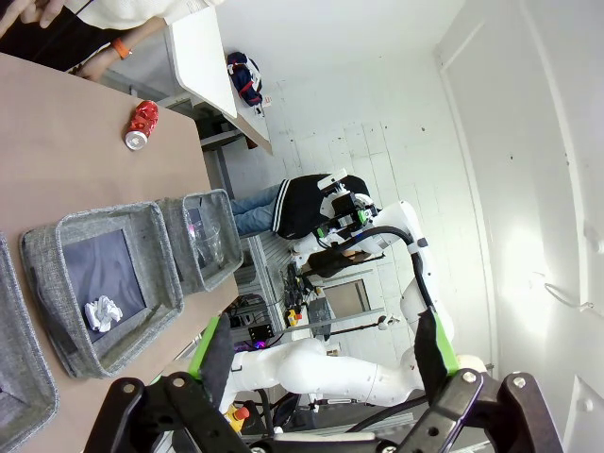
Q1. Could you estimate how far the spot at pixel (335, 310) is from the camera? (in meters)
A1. 2.88

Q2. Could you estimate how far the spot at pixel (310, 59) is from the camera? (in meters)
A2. 2.88

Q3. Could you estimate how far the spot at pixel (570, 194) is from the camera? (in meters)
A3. 1.71

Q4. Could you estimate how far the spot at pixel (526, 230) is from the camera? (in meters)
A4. 2.43

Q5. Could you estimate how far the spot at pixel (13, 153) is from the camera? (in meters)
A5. 0.35

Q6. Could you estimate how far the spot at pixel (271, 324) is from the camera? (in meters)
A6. 2.08

